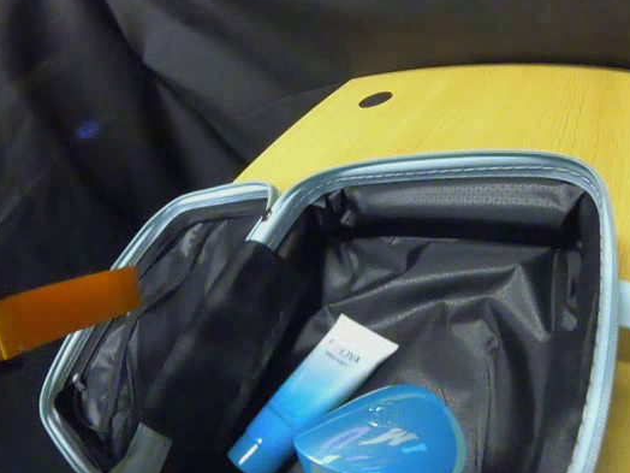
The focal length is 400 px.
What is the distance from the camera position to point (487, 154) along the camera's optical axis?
0.758ft

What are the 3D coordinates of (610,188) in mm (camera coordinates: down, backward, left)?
(-62, -251, -236)

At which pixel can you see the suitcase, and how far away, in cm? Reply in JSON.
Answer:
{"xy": [450, 166], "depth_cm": 24.9}

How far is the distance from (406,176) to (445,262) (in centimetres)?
7.7

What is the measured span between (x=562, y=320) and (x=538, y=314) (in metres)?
0.019

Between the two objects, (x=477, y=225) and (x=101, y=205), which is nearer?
(x=477, y=225)

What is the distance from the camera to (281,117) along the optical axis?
2.710ft

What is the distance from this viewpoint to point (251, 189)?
0.369 metres

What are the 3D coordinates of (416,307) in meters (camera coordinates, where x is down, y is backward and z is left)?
(0.055, -0.255, -0.070)

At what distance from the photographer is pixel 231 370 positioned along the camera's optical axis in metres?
0.243

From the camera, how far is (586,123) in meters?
0.316

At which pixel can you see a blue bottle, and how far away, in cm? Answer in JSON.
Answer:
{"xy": [378, 463], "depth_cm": 7.7}

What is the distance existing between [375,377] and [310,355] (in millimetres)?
50

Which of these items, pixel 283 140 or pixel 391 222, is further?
pixel 283 140

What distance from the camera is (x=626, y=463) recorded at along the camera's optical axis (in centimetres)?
11.6

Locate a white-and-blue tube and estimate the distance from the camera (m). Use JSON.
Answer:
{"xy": [311, 395], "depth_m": 0.231}

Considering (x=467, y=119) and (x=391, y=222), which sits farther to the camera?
(x=467, y=119)

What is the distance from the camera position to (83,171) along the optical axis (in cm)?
75.6

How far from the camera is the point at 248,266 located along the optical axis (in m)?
0.274

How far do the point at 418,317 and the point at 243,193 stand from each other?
0.221m
